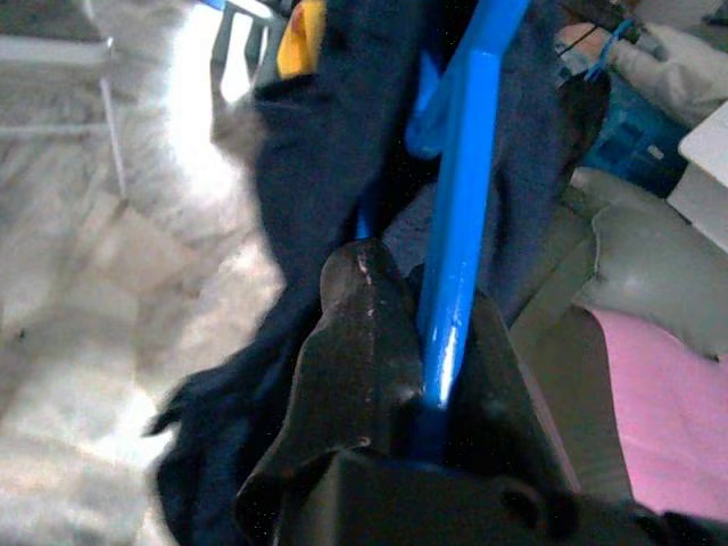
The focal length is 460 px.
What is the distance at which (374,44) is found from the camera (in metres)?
0.145

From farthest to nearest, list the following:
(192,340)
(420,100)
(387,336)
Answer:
1. (192,340)
2. (420,100)
3. (387,336)

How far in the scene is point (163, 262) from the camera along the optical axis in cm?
121.9

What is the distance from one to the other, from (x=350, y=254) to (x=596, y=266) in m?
0.628

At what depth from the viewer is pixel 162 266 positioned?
1206 mm

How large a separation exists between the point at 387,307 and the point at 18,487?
956mm

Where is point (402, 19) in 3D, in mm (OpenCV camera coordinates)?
(12, -75, 139)

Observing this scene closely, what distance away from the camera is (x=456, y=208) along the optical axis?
74 millimetres

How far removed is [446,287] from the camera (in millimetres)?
69

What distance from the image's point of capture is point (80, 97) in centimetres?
113.7

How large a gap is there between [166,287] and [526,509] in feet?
3.938

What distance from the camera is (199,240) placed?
1314 mm

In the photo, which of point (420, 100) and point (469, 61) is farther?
point (420, 100)

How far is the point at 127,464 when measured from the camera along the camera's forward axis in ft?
2.612

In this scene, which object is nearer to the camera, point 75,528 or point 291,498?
point 291,498

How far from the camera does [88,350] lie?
3.149ft

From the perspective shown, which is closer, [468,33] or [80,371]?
[468,33]

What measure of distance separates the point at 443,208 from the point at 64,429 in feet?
3.213

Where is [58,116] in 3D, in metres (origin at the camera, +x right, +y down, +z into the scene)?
(-0.746, -0.371, 1.123)

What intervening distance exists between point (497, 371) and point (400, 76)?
4.25 inches

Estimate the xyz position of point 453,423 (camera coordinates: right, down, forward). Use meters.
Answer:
(0.013, 0.022, 0.064)

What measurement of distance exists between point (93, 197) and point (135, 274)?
0.364 m

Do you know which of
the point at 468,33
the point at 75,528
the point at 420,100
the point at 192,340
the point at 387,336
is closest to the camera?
the point at 387,336
